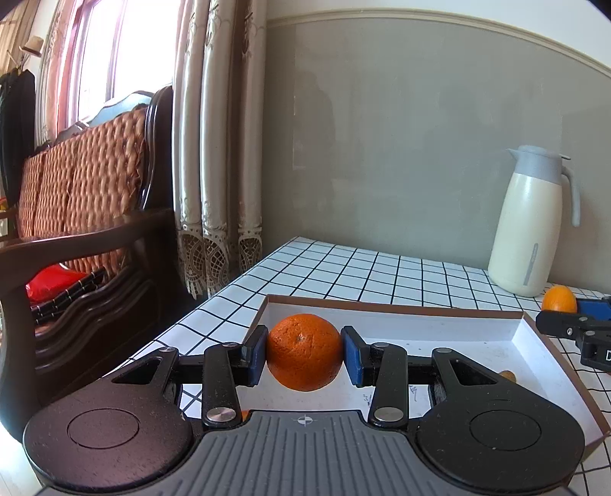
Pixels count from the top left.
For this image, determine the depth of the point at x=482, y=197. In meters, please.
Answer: ~0.514 meters
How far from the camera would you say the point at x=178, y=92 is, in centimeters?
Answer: ~52.2 centimeters
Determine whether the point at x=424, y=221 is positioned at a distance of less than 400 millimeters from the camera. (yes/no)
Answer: no
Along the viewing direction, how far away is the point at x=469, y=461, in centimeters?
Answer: ~4.0 centimeters
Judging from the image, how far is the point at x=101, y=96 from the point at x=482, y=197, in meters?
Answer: ~1.582 meters
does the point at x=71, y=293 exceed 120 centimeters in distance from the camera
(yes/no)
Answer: no
